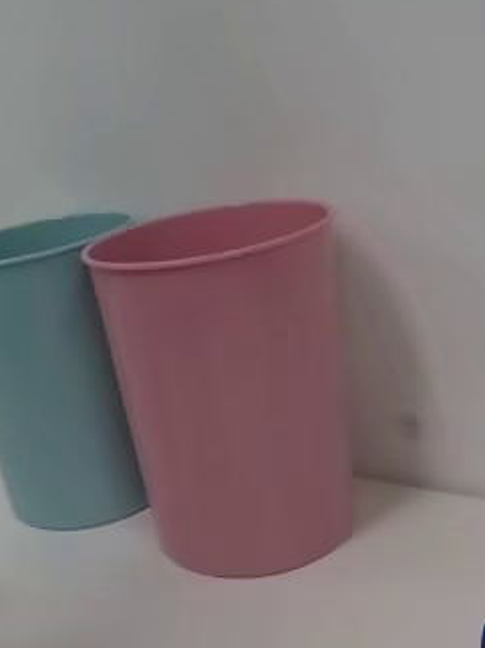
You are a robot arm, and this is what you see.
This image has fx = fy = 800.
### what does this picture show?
it shows a pink bin and a light blue bin standing next to each other on a pale surface by a plain wall.

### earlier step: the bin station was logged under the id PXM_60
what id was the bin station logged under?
it was logged under PXM_60.

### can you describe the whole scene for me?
two open-topped bins stand side by side on a pale surface against a plain light wall. the pink one is in front near the middle, and a light blue one sits partly behind it, cut off by the left edge. the lighting is fairly dim, and there's a soft shadow on the wall to the right.

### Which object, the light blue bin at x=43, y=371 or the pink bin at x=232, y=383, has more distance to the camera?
The light blue bin.

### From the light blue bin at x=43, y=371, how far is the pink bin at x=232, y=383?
165 mm.

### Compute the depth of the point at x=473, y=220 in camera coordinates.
526 mm.

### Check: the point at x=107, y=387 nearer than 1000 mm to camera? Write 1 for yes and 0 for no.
1

